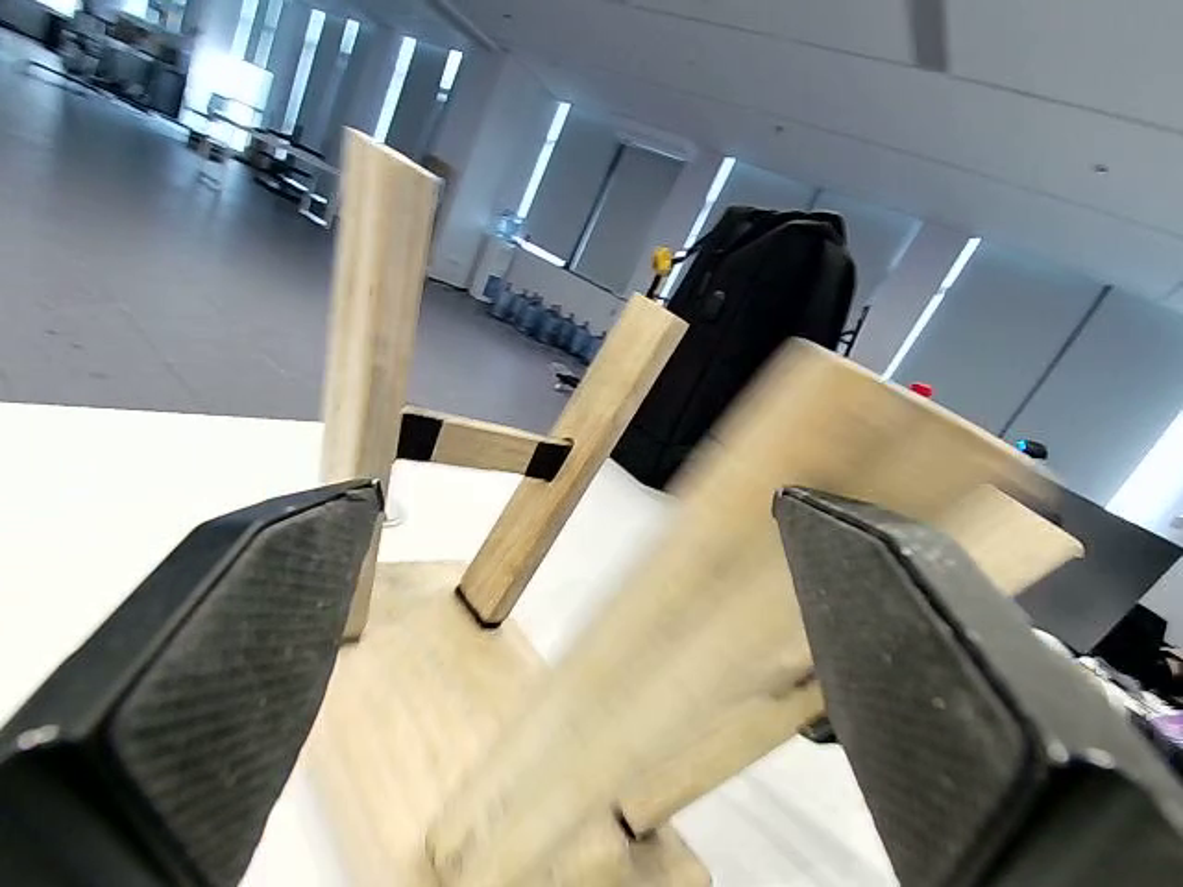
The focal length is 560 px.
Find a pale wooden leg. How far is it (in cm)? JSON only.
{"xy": [642, 340], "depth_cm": 30.6}
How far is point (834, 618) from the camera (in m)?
0.077
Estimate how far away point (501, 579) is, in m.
0.358
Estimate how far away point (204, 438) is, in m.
0.411
